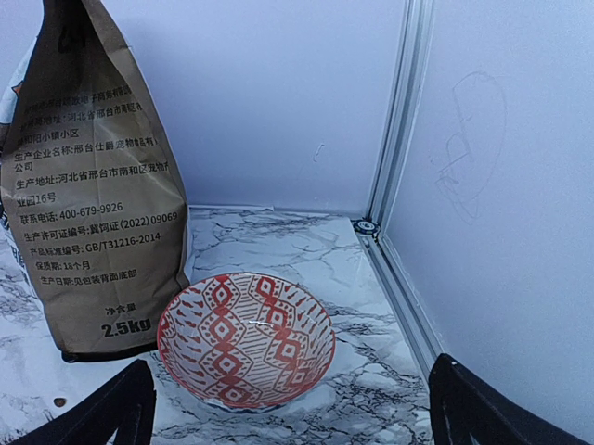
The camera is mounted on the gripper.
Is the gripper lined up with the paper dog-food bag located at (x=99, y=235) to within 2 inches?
no
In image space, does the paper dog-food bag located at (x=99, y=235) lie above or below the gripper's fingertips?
above
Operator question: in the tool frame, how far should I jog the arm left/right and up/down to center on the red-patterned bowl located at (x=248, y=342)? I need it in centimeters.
left: 3.4 centimeters; down: 11.0 centimeters
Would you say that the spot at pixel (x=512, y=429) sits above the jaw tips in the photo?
no
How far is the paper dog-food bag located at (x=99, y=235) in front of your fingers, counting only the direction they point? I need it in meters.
0.090 meters
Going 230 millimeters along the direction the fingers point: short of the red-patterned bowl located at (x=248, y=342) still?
no
